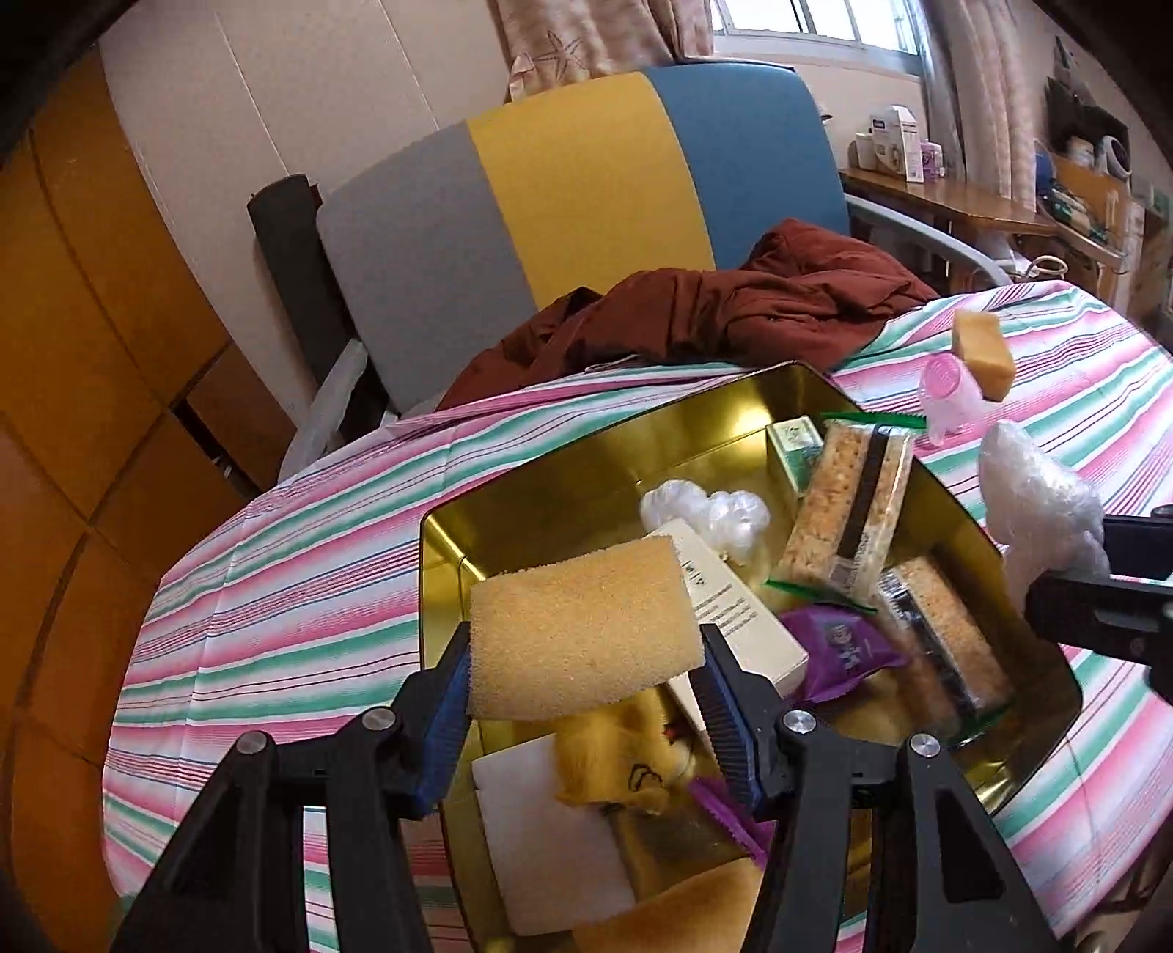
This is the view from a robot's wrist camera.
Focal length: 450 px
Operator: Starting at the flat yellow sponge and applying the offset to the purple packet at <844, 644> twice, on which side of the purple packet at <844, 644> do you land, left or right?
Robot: right
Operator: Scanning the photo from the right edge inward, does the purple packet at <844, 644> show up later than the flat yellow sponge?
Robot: no
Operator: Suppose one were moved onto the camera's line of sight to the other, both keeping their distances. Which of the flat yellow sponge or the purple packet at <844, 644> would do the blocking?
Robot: the flat yellow sponge
